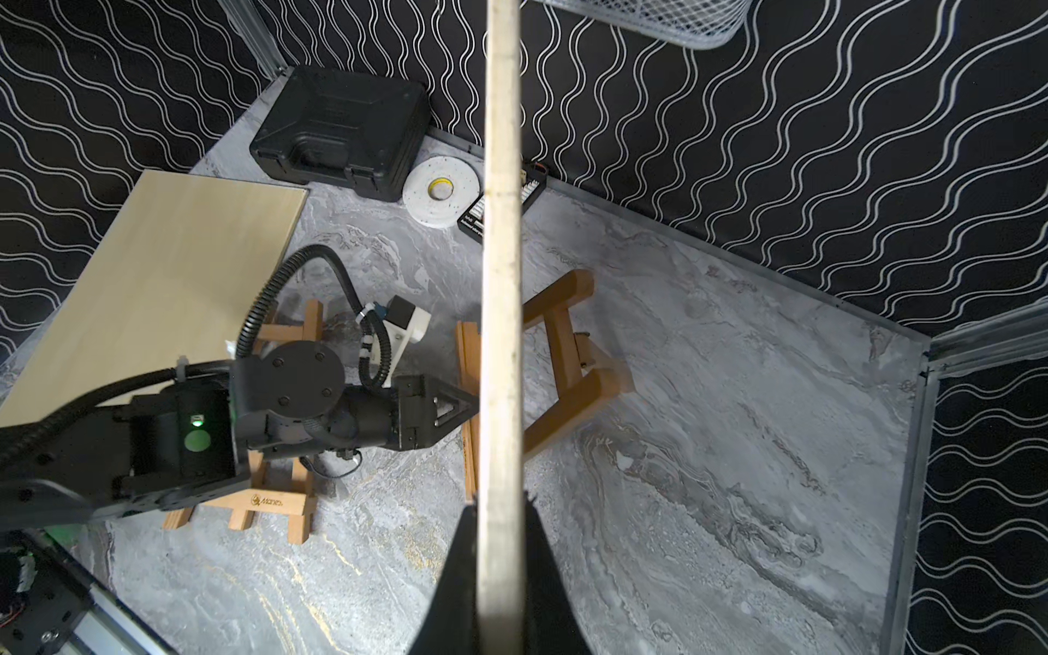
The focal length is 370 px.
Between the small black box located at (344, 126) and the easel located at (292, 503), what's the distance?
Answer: ~0.486 meters
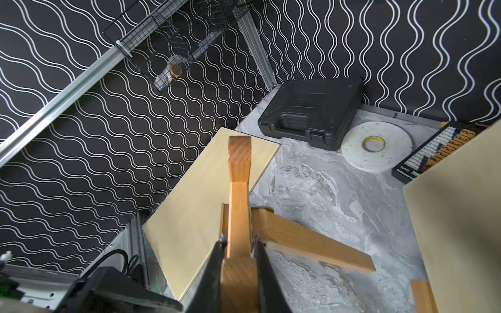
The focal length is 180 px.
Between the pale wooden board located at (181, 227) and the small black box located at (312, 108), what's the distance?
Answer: ~0.487 meters
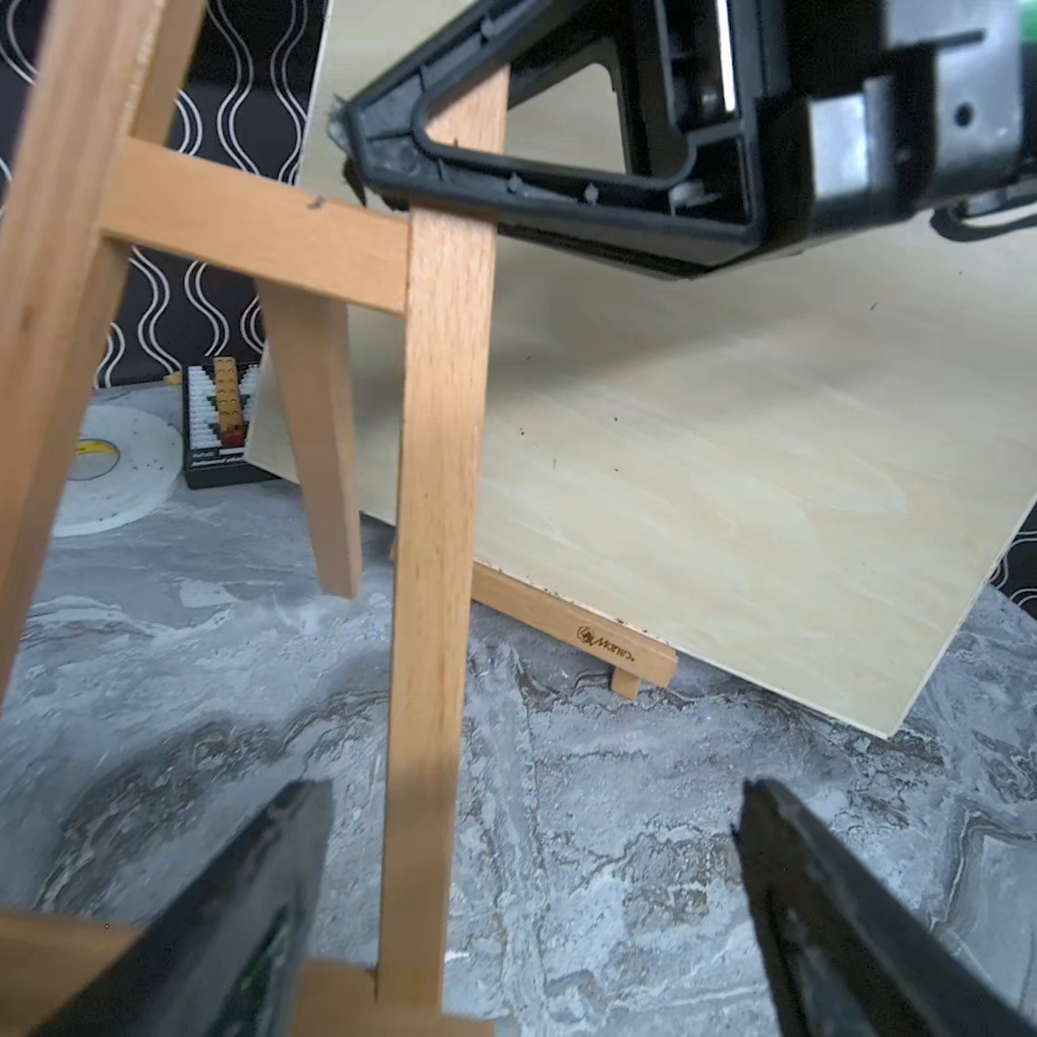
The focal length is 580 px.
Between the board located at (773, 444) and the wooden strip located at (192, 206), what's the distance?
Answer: ~0.290 meters
